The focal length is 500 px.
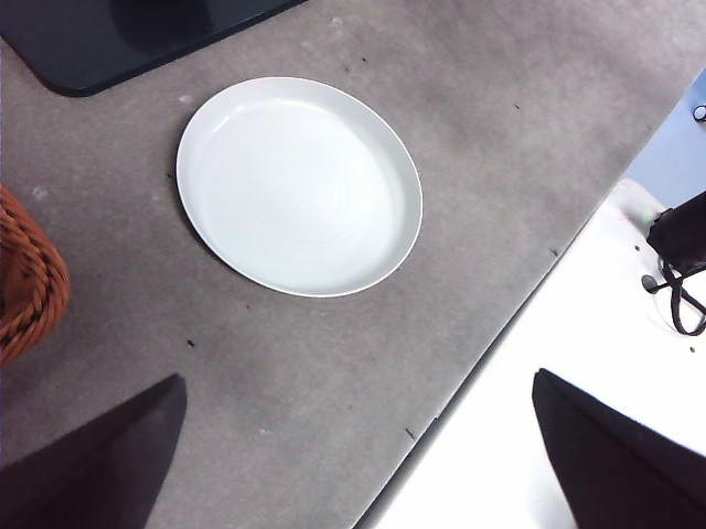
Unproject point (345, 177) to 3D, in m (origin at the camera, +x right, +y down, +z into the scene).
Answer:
(-0.013, -0.071, 0.406)

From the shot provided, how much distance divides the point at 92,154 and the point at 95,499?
313 mm

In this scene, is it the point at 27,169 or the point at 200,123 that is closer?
the point at 27,169

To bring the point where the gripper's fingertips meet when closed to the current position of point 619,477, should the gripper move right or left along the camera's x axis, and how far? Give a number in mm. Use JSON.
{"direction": "right", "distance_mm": 44}

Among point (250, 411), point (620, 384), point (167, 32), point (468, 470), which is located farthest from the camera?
point (620, 384)

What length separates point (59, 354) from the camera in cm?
29.2

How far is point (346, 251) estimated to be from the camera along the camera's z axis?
38.1cm

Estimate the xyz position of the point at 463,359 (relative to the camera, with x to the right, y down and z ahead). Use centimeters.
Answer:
(7.9, 7.3, 38.5)

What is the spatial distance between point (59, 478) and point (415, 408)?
11.74 inches

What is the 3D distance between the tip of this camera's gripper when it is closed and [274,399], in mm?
218

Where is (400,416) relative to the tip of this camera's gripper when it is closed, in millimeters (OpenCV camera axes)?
(27, 76, 227)

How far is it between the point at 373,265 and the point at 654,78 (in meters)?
0.492

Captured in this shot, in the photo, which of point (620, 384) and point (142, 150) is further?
point (620, 384)

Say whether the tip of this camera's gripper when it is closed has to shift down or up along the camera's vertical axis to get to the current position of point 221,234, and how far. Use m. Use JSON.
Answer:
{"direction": "up", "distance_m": 0.051}

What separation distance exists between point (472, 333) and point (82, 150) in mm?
312

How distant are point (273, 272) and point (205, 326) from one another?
59 mm

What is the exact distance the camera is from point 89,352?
0.298m

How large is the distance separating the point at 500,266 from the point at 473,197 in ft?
0.220

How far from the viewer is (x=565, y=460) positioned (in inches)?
4.16

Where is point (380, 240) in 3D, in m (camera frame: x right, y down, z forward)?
(0.015, -0.019, 0.395)

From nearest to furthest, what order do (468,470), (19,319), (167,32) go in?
(19,319) < (468,470) < (167,32)

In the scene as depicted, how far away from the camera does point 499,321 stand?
41.0 cm

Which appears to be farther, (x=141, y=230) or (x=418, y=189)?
(x=418, y=189)

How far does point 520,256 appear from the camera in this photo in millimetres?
443

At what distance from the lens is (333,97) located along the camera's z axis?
42.0 centimetres

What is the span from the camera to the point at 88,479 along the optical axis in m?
0.086

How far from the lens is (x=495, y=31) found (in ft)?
1.817
